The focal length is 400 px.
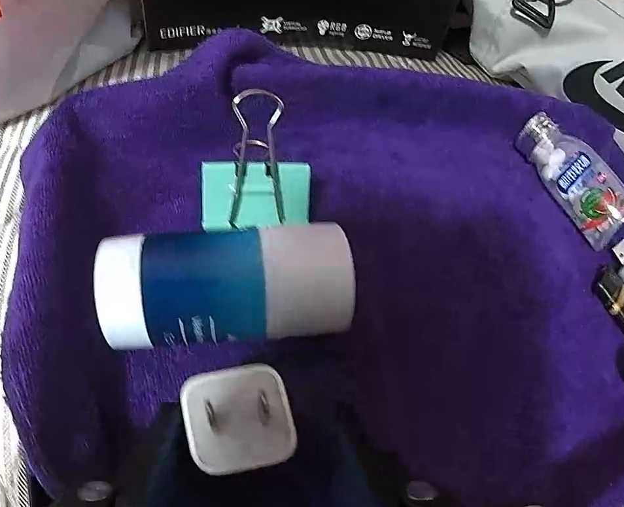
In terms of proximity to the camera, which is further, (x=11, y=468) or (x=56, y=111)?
(x=56, y=111)

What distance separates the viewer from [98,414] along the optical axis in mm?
97

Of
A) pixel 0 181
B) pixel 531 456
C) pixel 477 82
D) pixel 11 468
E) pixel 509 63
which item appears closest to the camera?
pixel 11 468

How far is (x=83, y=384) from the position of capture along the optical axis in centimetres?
9.5

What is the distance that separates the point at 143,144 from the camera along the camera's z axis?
157 mm

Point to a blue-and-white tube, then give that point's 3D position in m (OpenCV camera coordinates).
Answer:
[224, 290], at (-0.024, 0.010, 0.107)

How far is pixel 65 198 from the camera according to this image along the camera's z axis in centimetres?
12.3

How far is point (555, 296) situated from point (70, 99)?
0.239 metres

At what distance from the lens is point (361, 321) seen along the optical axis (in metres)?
0.144

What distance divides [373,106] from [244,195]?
3.45 inches

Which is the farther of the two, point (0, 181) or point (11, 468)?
point (0, 181)

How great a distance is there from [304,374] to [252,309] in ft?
0.116

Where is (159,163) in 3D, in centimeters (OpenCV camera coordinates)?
(-6.4, -4.0, 16.0)

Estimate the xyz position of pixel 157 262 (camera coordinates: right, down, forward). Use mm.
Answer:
(-43, 2, 105)

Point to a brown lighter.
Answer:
[621, 303]

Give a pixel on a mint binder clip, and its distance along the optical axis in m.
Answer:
(256, 185), 0.150 m

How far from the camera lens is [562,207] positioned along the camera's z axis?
0.205m

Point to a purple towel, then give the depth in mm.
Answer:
(459, 328), 150 mm

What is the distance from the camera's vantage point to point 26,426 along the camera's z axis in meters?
0.075

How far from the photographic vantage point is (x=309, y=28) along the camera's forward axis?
241 millimetres

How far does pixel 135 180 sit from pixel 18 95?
0.104m

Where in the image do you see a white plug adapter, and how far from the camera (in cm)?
[239, 420], 9.3 cm

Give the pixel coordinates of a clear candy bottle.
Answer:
[580,179]
